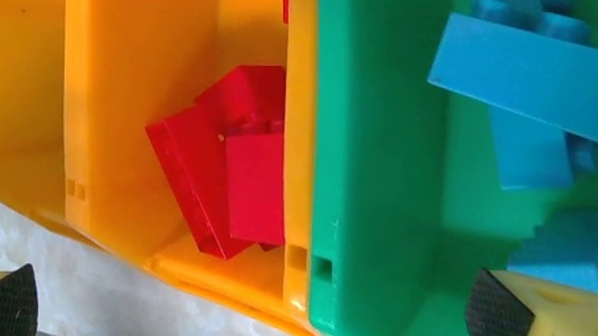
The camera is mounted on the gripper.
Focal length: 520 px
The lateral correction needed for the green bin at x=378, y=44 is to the right.
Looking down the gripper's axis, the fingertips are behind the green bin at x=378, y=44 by 2.9 inches.
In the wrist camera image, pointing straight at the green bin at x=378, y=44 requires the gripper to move up.
